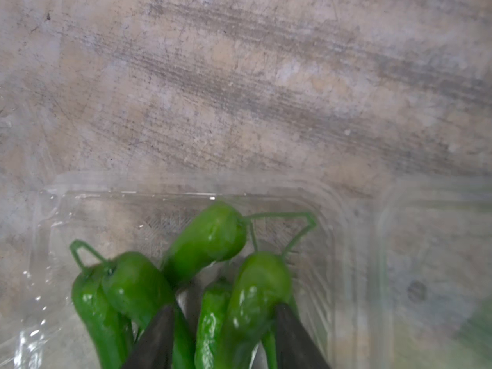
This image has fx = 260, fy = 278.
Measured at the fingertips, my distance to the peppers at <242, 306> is 0.4 inches.
